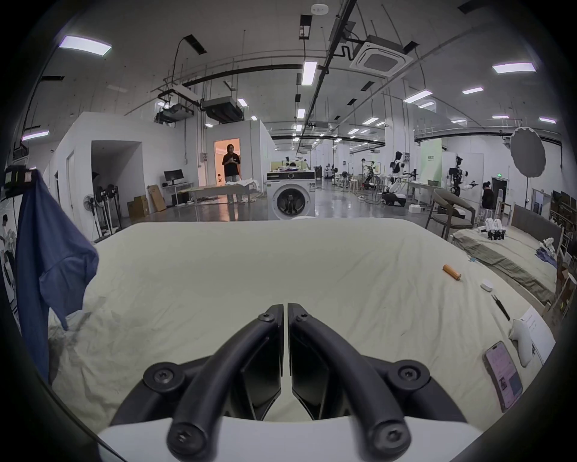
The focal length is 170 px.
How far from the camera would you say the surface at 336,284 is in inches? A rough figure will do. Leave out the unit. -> 16
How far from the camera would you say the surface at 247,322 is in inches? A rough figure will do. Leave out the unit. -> 12
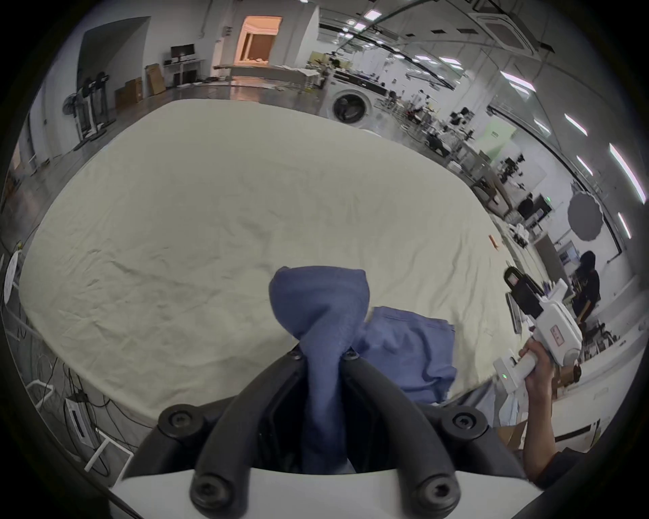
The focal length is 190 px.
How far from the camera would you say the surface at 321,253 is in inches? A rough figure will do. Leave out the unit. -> 14
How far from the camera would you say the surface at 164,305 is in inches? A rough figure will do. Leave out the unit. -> 8
